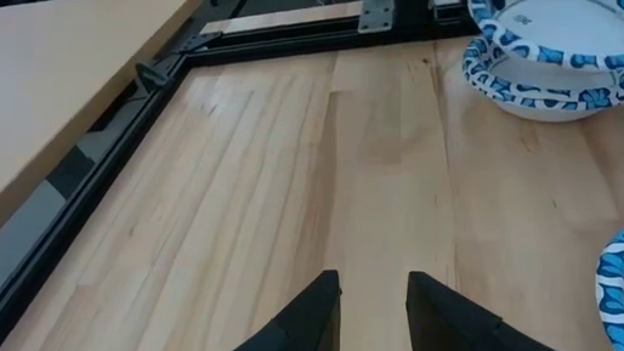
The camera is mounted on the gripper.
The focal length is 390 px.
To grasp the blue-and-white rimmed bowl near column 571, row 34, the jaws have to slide right.
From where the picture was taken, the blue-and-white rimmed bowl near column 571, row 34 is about 39 centimetres away.
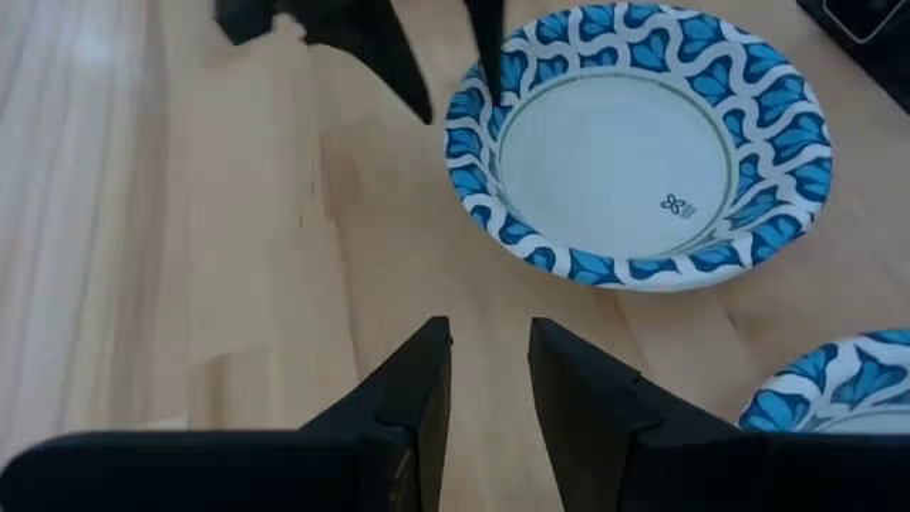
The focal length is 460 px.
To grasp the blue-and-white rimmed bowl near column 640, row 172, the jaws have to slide right.
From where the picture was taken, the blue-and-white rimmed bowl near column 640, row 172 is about 26 centimetres away.
